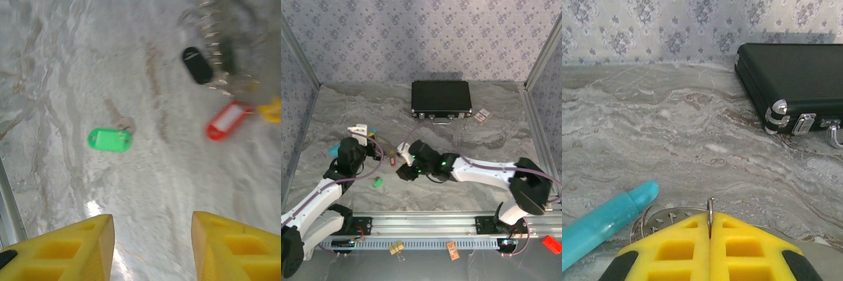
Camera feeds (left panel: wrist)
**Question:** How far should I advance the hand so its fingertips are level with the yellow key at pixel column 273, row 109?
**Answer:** Approximately 12.8 cm.

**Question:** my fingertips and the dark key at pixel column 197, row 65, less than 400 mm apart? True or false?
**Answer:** True.

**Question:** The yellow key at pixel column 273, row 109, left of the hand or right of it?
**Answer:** Right.

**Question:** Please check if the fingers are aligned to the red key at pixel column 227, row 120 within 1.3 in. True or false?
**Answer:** False.

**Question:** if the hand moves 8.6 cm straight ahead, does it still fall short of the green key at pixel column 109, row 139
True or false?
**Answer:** True.

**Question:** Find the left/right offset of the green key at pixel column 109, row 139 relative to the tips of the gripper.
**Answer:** Left: 4.1 cm.

